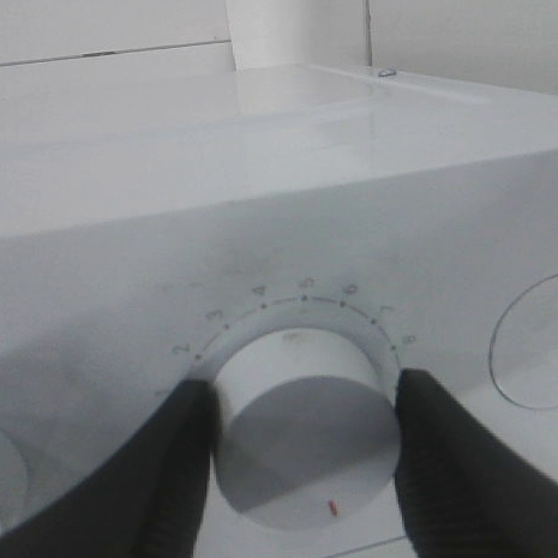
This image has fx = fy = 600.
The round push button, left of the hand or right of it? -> Right.
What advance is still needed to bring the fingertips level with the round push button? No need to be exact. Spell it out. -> Three centimetres.
